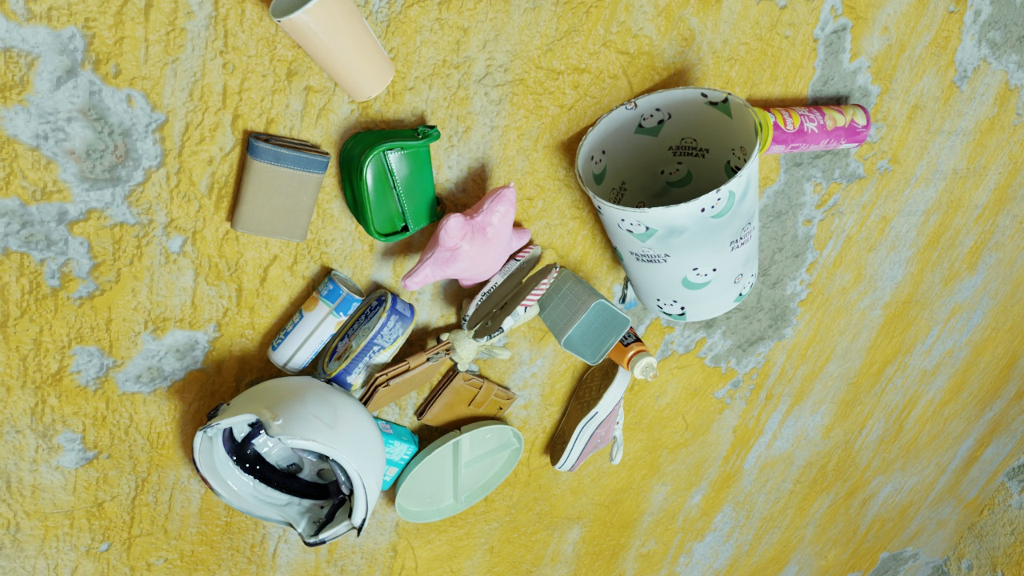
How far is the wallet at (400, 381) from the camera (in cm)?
99.5
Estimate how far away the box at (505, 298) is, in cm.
100.5
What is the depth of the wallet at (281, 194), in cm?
83.0
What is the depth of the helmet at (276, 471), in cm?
93.5
